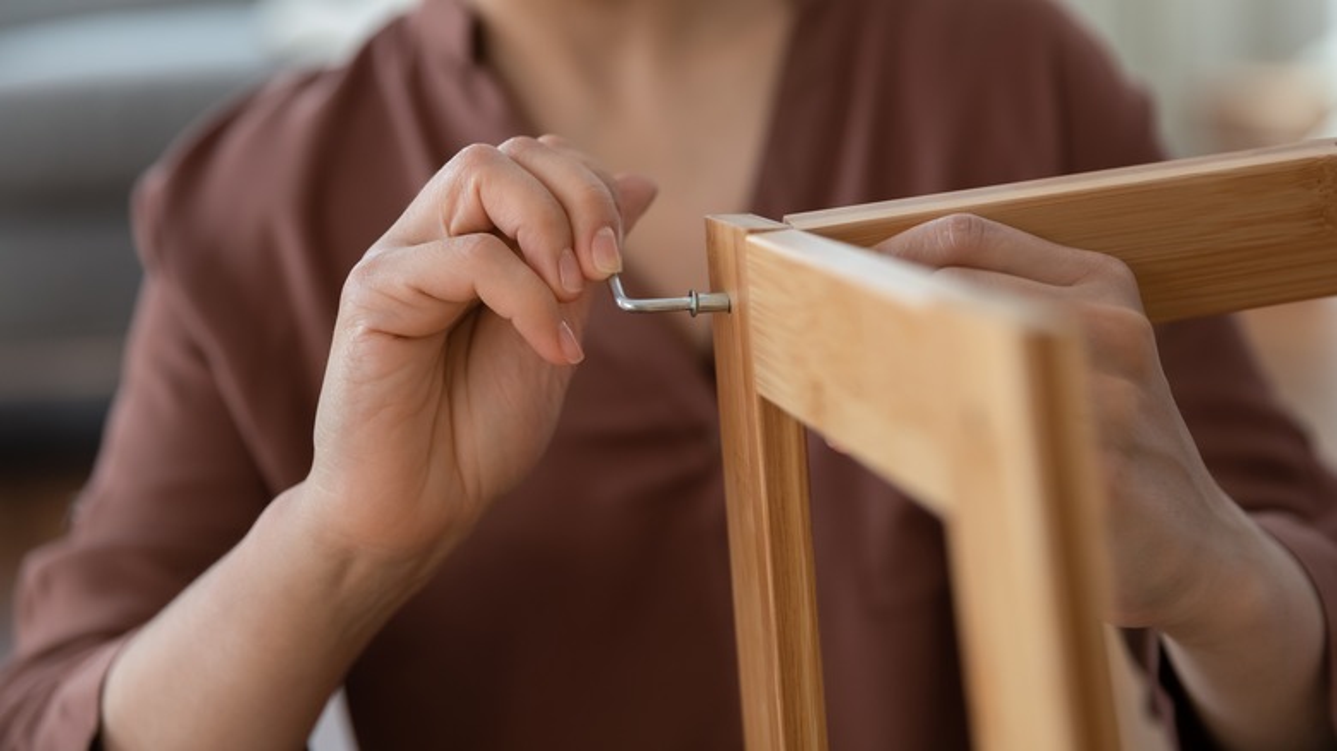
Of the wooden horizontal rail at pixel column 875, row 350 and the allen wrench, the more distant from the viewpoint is the allen wrench.
